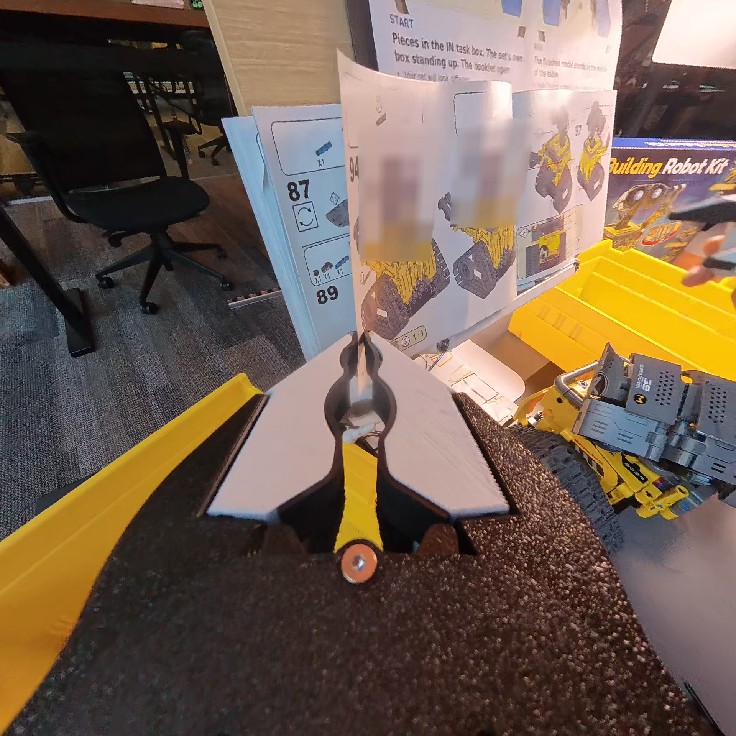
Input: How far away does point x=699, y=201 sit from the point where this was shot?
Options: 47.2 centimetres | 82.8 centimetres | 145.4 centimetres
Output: 47.2 centimetres
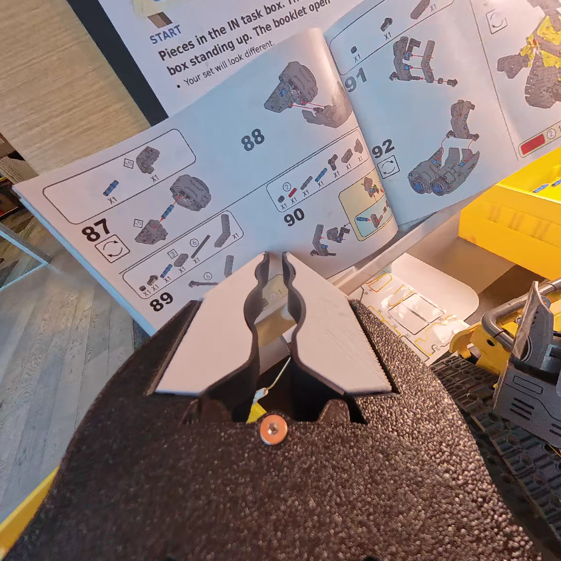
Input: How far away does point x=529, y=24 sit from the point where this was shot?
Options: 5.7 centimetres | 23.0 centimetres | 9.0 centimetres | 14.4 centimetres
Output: 14.4 centimetres
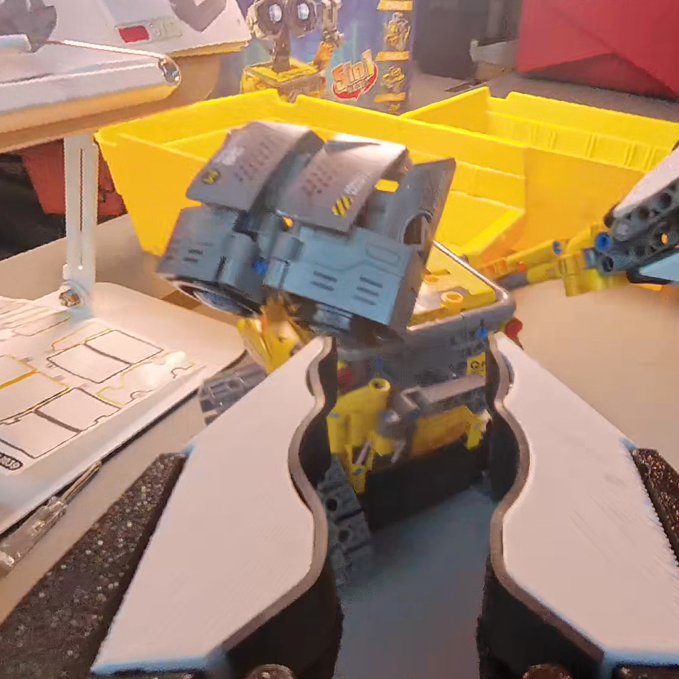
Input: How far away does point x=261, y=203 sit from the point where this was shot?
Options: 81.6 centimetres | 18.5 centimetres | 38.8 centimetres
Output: 18.5 centimetres
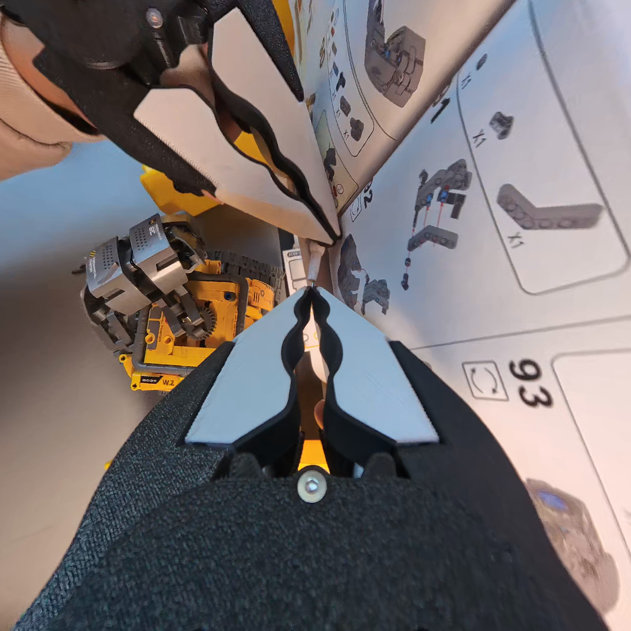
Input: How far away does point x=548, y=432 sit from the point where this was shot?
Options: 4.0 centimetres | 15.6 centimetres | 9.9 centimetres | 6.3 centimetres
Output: 6.3 centimetres
